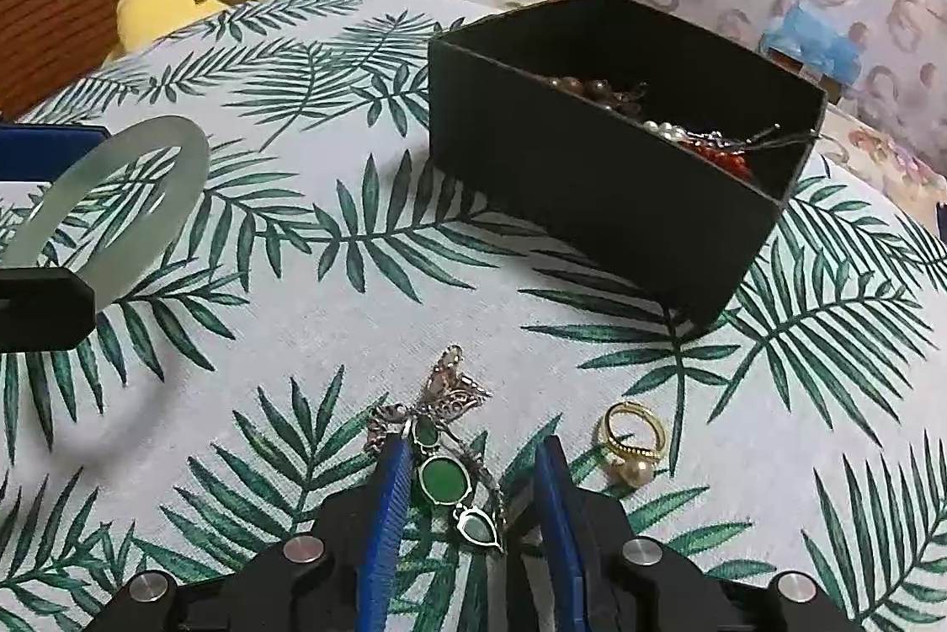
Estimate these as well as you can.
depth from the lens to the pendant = 128 mm
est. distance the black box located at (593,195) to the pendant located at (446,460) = 93 mm
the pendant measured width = 13 mm
